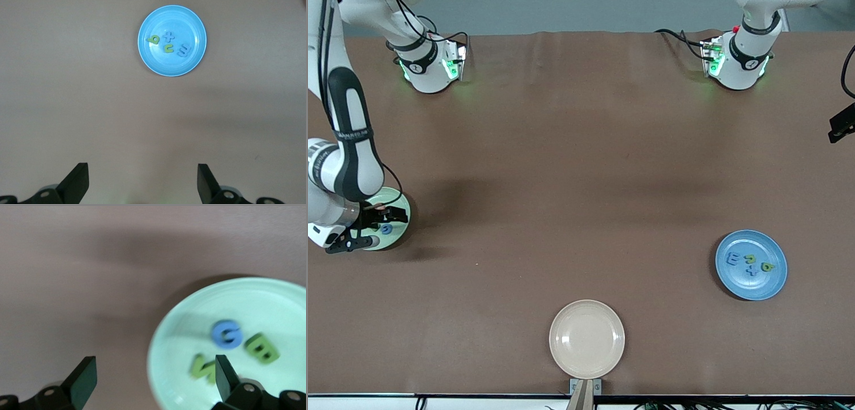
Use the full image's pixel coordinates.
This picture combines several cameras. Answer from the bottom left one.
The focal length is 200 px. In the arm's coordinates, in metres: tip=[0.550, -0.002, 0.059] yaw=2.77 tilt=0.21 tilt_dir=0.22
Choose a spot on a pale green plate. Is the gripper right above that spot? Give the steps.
Pale green plate: at (294, 310)
Going straight down, the gripper lands at: (166, 331)
Gap right in the picture: about 0.126 m
Gap up in the picture: about 0.023 m
Picture right, in the arm's axes = (cos(yaw), sin(yaw)) = (cos(2.77), sin(2.77)) = (-0.932, 0.363)
Picture up, in the arm's axes = (-sin(yaw), cos(yaw)) = (-0.363, -0.932)
Move = gap right * picture right + gap up * picture up = 0.126 * (-0.932, 0.363) + 0.023 * (-0.363, -0.932) = (-0.126, 0.024) m
New position = tip + move = (0.550, -0.002) + (-0.126, 0.024) = (0.424, 0.022) m
Length of the move = sqrt((-0.126)^2 + 0.024^2) = 0.128 m
Lined up (within 0.02 m)? 0.128 >= 0.02, so no
